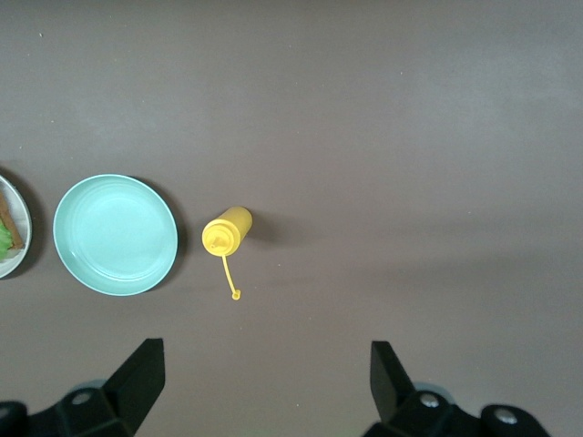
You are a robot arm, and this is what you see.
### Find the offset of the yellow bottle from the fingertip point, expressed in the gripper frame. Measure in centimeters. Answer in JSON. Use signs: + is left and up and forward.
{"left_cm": 7.1, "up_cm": 1.2, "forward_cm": 26.5}

